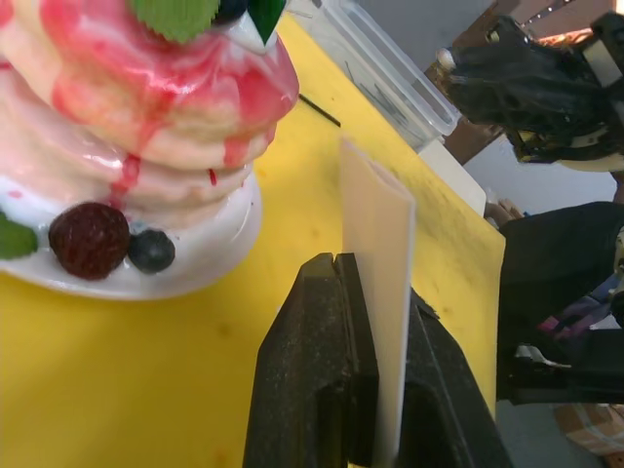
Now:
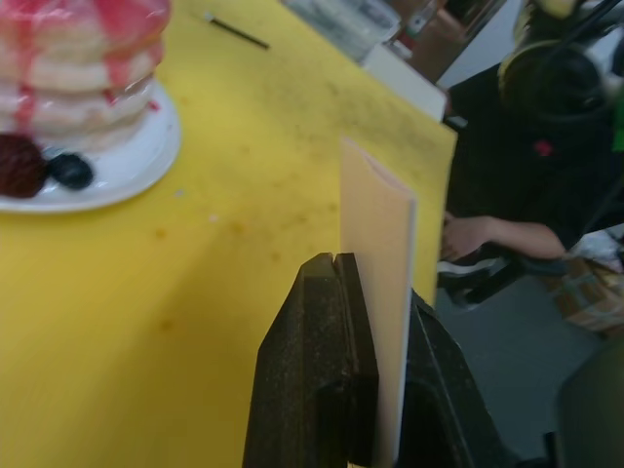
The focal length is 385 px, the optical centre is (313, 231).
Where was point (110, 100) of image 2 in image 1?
[213, 179]
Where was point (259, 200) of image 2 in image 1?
hidden
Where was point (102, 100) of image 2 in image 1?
[207, 179]
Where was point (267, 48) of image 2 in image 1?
[339, 125]
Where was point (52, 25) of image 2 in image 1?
[193, 102]
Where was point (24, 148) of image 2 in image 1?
[113, 224]
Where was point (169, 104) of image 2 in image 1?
[252, 180]
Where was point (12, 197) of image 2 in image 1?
[83, 278]
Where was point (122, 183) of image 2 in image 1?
[199, 269]
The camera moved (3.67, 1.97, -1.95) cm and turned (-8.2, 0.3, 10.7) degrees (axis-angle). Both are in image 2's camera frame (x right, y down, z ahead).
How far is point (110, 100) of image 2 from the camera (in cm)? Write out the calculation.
In image 1: (213, 179)
Lens distortion: small
Corrected for the turn = (213, 179) rotated by (8.2, -0.3, -10.7) degrees = (195, 142)
Shift in x = 195 - 110 = 85 px
Pixels from centre = 195 - 313 = -118 px
Depth = (focal length * move right - pixels from centre * move ahead) / shift = (385 * 3.67 - (-118) * (-1.95)) / 85 = (1412.95 - 230.1) / 85 = 1182.85 / 85 = 13.9 cm
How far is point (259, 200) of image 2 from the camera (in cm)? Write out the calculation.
In image 1: hidden, so can't triangulate
Depth by eye ~ 20.4 cm
